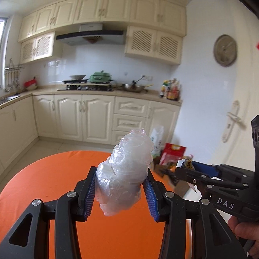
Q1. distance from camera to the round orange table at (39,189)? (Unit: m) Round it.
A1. The round orange table at (39,189) sits about 0.25m away.

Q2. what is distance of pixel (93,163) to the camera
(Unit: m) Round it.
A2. It's about 0.39m away.

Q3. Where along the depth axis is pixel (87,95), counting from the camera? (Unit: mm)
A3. Pixel (87,95) sits about 1423mm away.

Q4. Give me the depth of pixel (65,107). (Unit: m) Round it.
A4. It's about 1.48m away.

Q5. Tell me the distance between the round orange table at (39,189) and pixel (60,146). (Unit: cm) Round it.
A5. Estimated: 158cm.

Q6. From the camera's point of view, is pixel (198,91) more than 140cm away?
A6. nope

